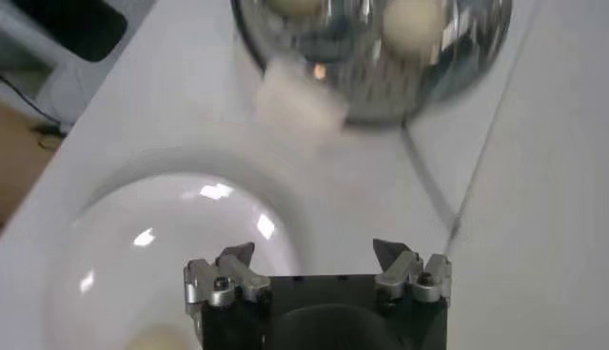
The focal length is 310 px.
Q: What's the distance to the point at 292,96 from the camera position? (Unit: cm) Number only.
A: 28.9
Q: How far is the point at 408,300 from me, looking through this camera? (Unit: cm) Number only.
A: 15.1
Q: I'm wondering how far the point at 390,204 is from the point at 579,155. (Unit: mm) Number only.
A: 451
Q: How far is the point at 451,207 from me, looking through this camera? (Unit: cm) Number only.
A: 56.9
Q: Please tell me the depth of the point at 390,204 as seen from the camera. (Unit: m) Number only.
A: 0.536
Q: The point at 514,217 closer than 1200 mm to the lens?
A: yep
